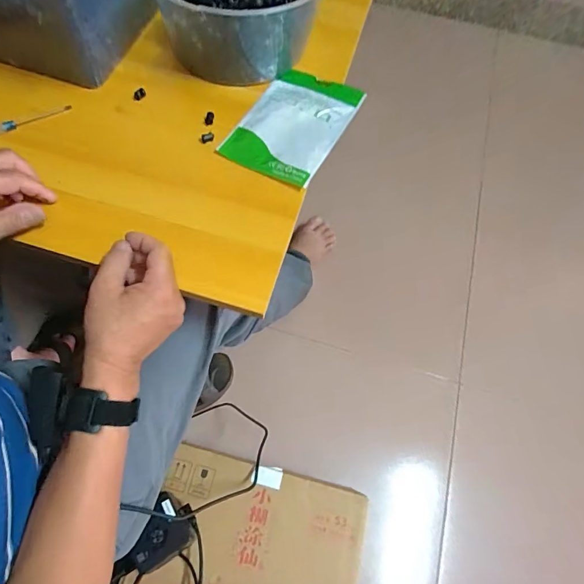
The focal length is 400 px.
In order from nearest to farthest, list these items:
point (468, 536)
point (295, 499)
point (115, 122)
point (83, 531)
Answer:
1. point (83, 531)
2. point (115, 122)
3. point (295, 499)
4. point (468, 536)

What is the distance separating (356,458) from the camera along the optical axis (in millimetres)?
1268

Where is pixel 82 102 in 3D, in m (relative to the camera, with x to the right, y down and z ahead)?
(-0.272, -0.239, 0.515)

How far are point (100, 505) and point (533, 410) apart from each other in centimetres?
136.6

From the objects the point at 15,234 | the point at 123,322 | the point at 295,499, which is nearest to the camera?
the point at 123,322

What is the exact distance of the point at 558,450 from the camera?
1.211 meters

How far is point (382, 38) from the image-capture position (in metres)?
1.274

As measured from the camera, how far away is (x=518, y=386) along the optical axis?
133.8 cm

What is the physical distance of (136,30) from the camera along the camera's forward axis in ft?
1.884

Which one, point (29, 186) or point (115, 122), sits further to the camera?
point (115, 122)

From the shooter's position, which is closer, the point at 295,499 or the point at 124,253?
the point at 124,253

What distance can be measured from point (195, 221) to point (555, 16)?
1.548 m

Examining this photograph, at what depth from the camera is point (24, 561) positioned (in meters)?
0.259

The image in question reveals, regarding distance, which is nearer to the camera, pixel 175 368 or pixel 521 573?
pixel 175 368

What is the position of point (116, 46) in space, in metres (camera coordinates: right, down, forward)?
(-0.234, -0.318, 0.540)

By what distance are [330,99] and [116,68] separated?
0.289 metres

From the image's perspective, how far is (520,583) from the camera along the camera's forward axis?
38.79 inches

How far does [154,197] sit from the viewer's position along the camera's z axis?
0.463 m

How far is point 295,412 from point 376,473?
0.334 metres

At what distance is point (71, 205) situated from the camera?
438mm

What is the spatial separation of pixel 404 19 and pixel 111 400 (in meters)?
1.487

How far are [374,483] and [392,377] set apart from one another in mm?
348

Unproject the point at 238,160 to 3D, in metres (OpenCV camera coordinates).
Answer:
(-0.068, -0.154, 0.496)
